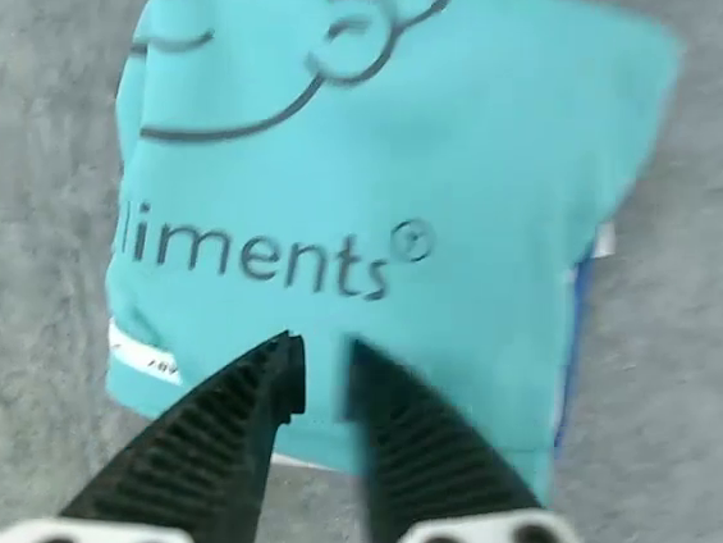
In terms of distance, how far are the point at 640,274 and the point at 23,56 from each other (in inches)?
11.49

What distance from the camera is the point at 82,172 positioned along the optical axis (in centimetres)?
23.1

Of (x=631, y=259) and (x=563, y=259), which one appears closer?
(x=563, y=259)

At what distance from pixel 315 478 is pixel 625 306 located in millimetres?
176

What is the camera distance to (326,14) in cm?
18.0

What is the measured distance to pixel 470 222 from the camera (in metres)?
0.186

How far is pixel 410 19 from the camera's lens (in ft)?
0.594

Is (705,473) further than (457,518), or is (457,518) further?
(705,473)

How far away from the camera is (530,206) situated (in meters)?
0.189

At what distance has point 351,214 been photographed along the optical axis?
181 mm

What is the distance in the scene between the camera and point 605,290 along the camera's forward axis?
295 millimetres

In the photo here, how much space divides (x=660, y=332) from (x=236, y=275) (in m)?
0.231

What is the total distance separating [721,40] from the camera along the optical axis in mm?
284

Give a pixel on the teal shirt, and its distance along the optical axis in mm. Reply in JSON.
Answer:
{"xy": [452, 169], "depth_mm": 184}

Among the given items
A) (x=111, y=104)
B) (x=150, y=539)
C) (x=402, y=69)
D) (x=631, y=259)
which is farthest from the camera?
(x=631, y=259)

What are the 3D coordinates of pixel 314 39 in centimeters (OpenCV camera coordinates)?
(-1.5, -7.2, 18.0)

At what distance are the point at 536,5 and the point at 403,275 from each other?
93mm

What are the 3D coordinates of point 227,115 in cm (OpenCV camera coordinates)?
(-4.2, -4.8, 17.9)
